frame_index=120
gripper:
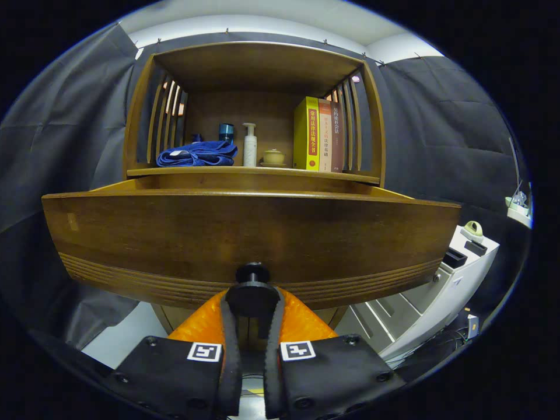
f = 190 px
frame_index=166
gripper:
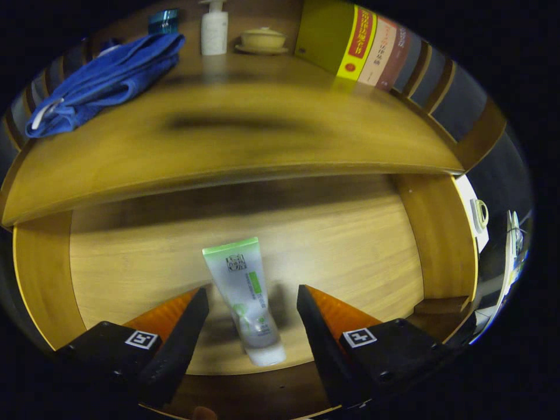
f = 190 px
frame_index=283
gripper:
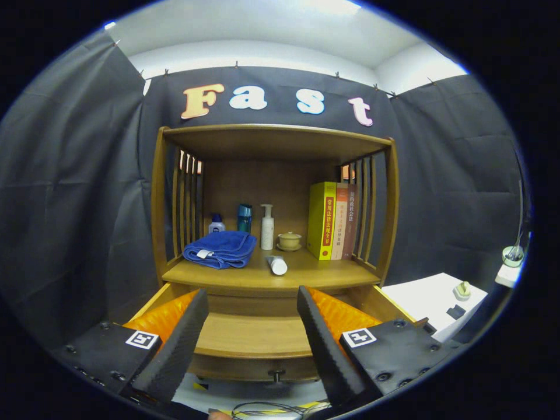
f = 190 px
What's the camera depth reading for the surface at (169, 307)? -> 0.095 metres
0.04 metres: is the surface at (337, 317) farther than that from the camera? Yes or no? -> Yes
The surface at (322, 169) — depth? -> 0.826 metres
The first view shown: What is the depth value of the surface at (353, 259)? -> 0.164 metres
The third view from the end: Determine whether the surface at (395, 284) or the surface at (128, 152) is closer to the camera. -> The surface at (395, 284)
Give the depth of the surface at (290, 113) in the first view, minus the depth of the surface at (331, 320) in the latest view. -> 0.661 metres
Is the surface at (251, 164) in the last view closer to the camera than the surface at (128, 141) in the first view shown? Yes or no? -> No
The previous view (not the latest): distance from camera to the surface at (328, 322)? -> 0.087 metres
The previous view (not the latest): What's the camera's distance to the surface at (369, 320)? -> 0.084 metres
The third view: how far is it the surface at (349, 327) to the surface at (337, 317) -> 0.015 metres
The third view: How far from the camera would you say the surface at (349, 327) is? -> 0.082 metres
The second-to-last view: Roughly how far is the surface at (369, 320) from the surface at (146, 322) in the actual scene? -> 0.134 metres
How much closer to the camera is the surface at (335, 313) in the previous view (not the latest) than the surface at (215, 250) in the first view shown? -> 0.043 metres
